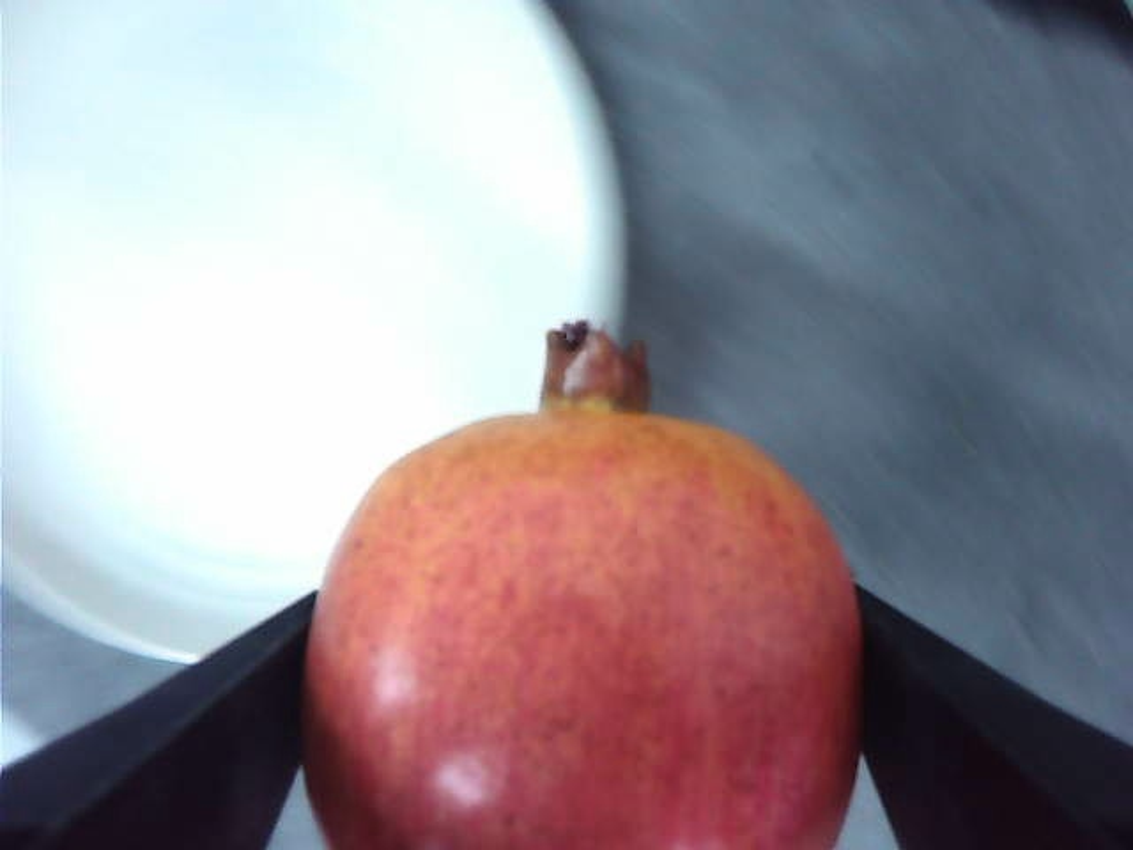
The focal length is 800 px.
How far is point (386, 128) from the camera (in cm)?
21.3
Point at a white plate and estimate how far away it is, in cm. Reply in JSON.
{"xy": [305, 229], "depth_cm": 21.7}
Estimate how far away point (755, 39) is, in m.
0.196
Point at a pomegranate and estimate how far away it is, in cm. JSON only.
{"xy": [588, 633], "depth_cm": 8.2}
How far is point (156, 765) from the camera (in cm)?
7.7
